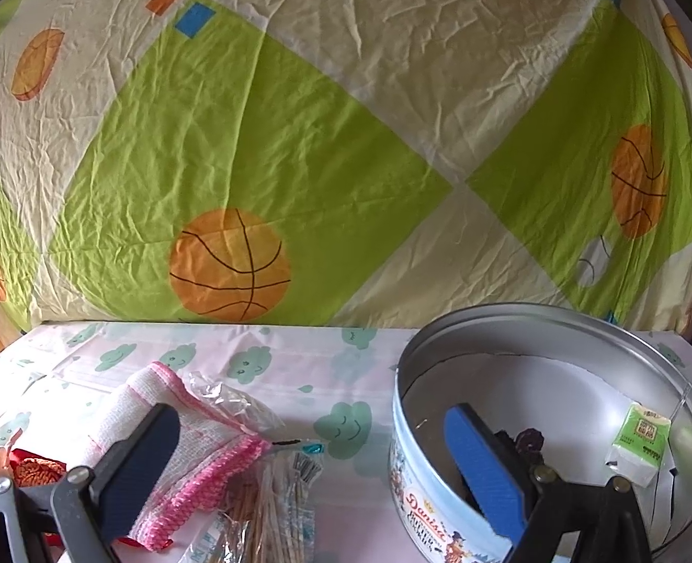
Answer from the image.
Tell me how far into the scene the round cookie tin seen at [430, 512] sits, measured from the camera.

The camera is 120mm from the round cookie tin seen at [430, 512].

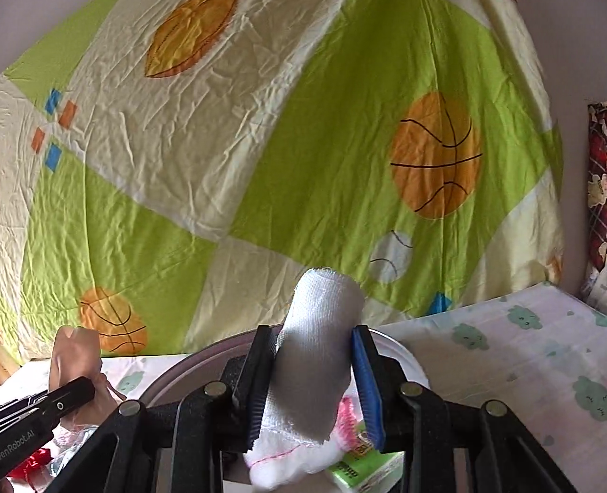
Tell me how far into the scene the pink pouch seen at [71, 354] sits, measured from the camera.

The camera is 157mm from the pink pouch seen at [71, 354].

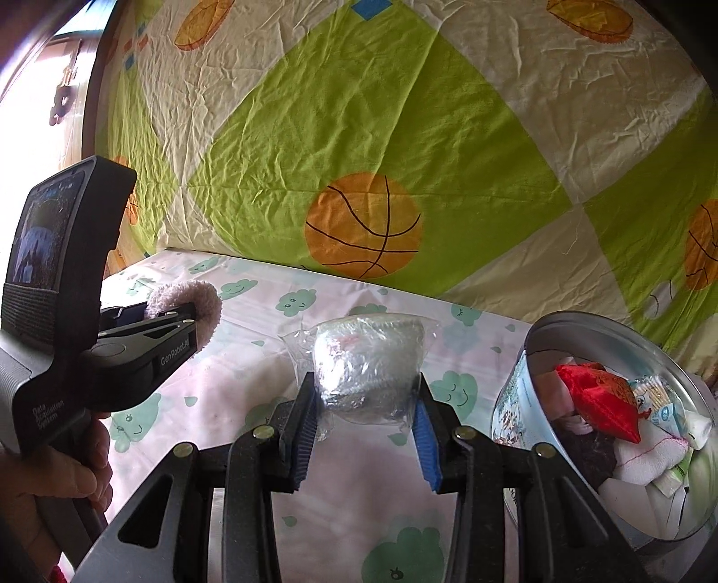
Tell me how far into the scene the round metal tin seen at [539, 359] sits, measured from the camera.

The camera is 238mm from the round metal tin seen at [539, 359].

